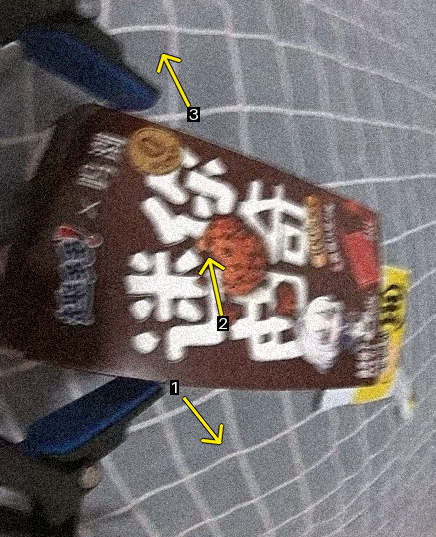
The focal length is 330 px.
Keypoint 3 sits 5.4 inches from the camera.
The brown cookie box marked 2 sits 4.3 inches from the camera.
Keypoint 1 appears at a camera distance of 6.8 inches.
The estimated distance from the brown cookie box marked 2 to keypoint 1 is 4.9 inches.
